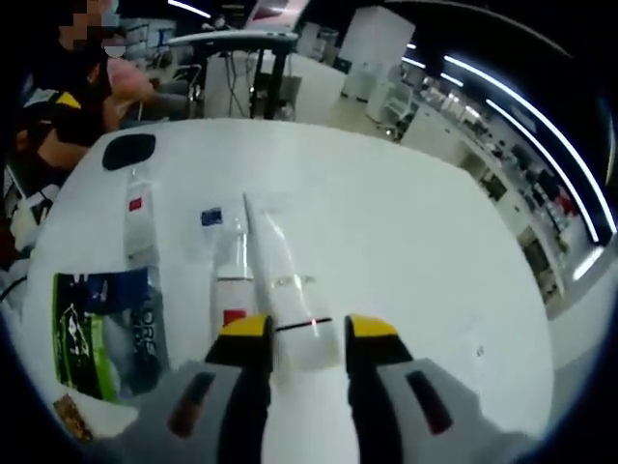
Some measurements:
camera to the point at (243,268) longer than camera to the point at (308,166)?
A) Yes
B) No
B
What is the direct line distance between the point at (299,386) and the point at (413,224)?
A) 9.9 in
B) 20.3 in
A
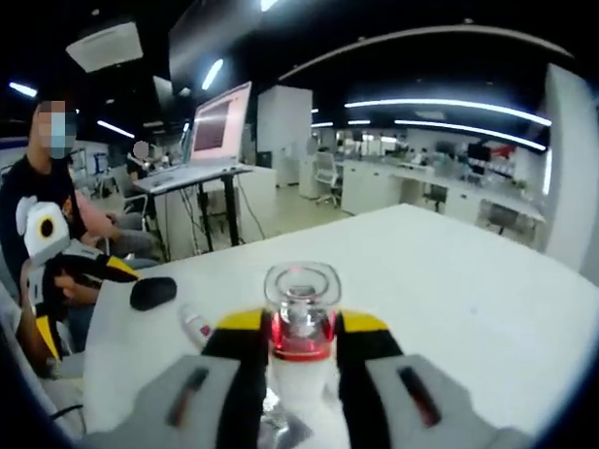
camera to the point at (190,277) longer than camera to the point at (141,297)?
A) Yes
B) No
A
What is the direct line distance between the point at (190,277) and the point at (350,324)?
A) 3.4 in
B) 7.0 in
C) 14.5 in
C
